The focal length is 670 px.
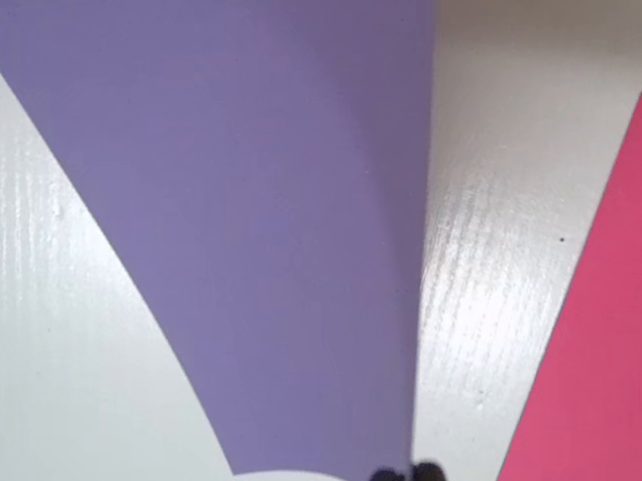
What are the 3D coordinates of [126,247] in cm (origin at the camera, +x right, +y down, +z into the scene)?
(-5.2, 0.0, 19.5)

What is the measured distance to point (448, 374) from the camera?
0.612 feet

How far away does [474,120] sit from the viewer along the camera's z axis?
0.156 meters

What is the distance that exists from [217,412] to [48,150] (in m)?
0.085

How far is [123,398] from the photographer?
8.51 inches

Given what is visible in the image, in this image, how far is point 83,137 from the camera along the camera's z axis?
0.602 feet

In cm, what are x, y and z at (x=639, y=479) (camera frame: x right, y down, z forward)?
(8.9, 6.0, 18.6)

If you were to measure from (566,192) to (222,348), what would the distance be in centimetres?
10.5

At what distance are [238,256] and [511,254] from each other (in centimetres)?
7.4

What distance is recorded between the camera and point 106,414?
22.0 centimetres

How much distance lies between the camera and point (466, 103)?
15.5 centimetres

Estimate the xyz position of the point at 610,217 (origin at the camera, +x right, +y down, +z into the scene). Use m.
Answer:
(0.072, -0.006, 0.158)

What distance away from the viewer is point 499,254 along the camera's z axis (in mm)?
169

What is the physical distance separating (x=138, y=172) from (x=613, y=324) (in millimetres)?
130

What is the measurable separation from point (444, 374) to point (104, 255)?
0.326ft

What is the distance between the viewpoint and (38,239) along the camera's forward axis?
7.88 inches

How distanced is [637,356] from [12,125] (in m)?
0.175

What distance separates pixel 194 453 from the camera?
0.716 ft
